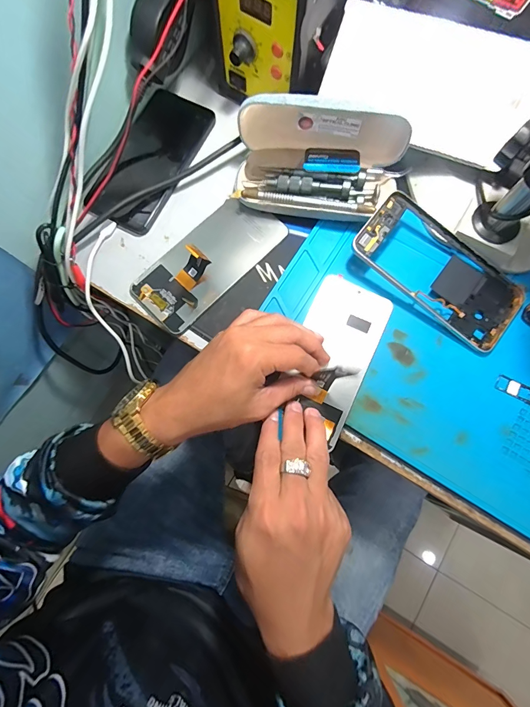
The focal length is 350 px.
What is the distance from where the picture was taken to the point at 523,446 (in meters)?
0.31

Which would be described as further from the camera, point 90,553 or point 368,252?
point 90,553

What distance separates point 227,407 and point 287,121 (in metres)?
0.28

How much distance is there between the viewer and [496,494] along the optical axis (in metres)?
0.31

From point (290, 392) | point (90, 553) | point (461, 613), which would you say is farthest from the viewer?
point (461, 613)

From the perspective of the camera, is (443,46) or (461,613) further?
(461,613)

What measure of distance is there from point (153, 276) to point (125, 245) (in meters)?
0.05

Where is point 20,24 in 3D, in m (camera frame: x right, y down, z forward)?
(-0.183, -0.246, 0.259)

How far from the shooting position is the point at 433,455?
1.019 feet

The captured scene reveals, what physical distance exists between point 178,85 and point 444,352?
41.9 cm

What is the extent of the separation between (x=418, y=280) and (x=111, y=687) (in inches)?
17.38

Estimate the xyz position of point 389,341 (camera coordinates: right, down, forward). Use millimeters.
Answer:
(120, -12, 333)

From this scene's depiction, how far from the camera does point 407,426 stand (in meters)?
0.32

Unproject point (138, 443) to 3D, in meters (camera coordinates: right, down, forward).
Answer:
(-0.105, 0.075, 0.287)

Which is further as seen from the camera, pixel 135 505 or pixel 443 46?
pixel 135 505

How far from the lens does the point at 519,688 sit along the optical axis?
0.87 meters

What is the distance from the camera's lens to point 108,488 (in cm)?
31.7

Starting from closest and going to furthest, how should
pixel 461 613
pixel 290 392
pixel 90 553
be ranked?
pixel 290 392 → pixel 90 553 → pixel 461 613

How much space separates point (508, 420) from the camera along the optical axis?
317mm

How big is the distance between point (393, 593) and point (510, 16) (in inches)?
47.43

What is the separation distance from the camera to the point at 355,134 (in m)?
0.34

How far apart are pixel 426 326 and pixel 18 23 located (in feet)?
1.35

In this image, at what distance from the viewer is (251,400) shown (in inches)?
10.85
